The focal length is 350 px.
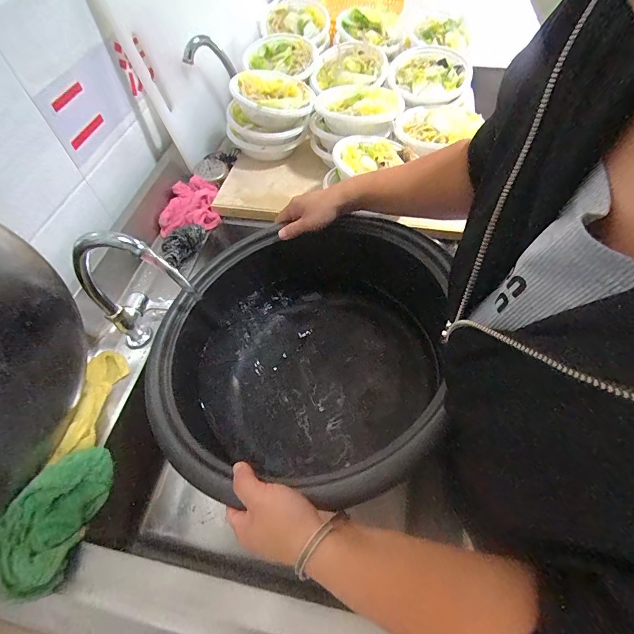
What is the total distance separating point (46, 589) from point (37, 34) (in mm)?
601

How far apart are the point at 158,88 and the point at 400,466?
673mm

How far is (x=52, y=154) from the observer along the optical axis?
493 mm

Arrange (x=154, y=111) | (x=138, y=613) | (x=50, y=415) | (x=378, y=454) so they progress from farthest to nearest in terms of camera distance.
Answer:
(x=154, y=111)
(x=50, y=415)
(x=138, y=613)
(x=378, y=454)

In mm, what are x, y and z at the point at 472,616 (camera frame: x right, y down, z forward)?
(89, 171, 201)

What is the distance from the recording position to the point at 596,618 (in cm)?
21.6

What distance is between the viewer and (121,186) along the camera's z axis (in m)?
0.670

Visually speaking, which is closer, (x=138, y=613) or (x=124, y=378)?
(x=138, y=613)

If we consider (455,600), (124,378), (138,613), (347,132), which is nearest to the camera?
(455,600)

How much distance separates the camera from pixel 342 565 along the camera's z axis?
0.765 feet

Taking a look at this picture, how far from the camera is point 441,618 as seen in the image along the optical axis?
0.204m

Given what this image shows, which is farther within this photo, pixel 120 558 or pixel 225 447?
pixel 225 447

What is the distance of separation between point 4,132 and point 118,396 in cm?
36.4

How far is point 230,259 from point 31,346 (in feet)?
0.817

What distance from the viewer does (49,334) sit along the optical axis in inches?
15.85

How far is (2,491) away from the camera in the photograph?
365 millimetres

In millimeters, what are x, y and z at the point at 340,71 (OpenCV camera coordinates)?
(46, -488, 700)

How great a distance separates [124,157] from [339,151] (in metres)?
0.400

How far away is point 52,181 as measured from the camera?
0.523 m

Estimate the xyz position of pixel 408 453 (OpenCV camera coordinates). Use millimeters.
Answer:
(76, 114, 294)

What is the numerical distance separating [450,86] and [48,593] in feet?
3.084

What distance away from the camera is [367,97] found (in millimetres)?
630
